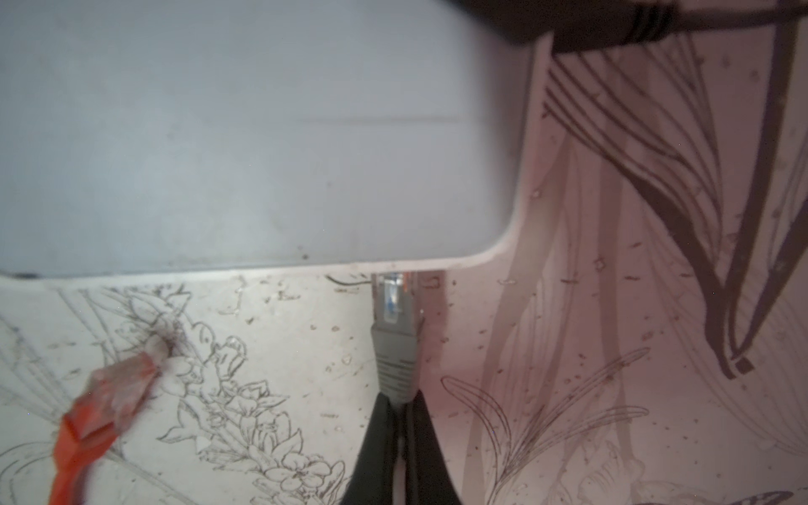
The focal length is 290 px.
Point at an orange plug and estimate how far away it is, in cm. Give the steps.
Position in the image: (99, 416)
Edge pixels: (70, 410), (114, 440)
Apparent size = √((114 − 70)² + (440 − 410)²) = 53 px
Physical size ≈ 1.5 cm
Distance = focal length × physical size ÷ apparent size = 290 × 1.5 ÷ 53 = 8.2 cm
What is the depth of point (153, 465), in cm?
10.1
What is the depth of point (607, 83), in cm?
6.8
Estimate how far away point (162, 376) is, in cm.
8.8
